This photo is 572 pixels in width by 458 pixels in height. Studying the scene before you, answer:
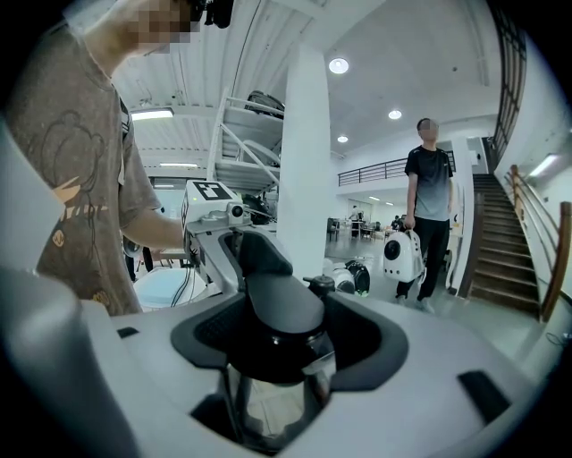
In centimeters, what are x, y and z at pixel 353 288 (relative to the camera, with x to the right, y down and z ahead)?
(52.2, 48.0, 92.6)

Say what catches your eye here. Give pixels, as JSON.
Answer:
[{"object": "handle", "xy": [279, 301]}]

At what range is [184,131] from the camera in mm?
2246

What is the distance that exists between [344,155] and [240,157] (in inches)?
305.43

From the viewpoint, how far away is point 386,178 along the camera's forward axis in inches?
194.11

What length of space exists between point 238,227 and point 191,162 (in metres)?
5.20

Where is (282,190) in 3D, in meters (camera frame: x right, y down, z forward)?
(-0.020, -0.222, 0.825)

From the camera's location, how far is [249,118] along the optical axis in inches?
33.93

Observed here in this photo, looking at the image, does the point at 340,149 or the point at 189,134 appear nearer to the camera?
the point at 189,134

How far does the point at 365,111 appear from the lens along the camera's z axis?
3896 mm

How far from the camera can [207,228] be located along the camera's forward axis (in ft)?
0.54

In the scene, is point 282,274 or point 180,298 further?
point 180,298

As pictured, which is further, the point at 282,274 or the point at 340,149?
the point at 340,149

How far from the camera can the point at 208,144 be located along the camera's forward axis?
307.9 cm

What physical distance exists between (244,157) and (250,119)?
33.6 cm

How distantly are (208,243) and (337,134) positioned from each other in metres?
7.55

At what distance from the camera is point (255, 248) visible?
0.19 meters

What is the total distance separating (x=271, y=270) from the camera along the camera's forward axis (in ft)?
0.54
